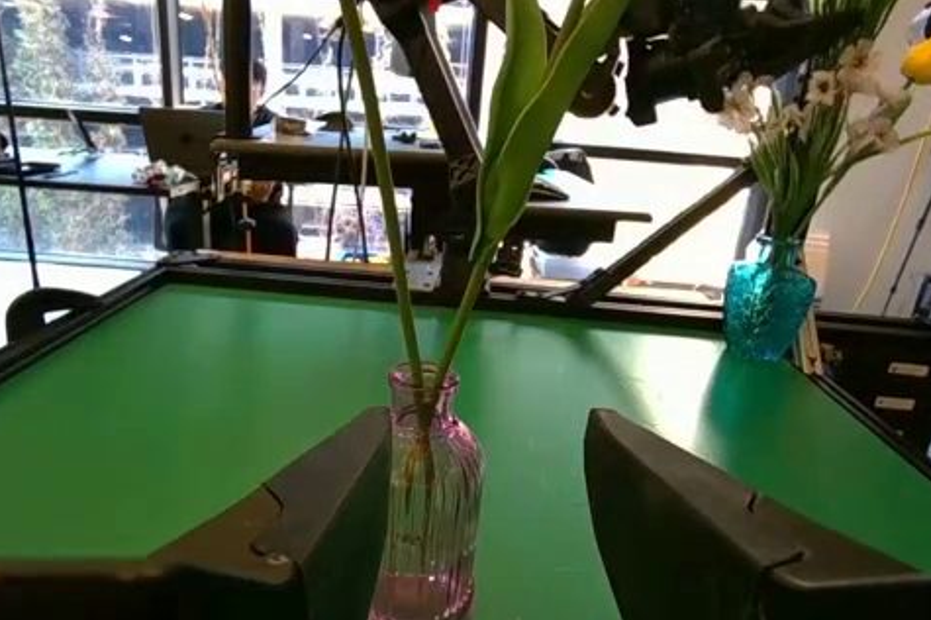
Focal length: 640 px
what depth is the teal vase at
(in meters) 0.671
What is the longest dimension of the teal vase? (in meters) 0.130
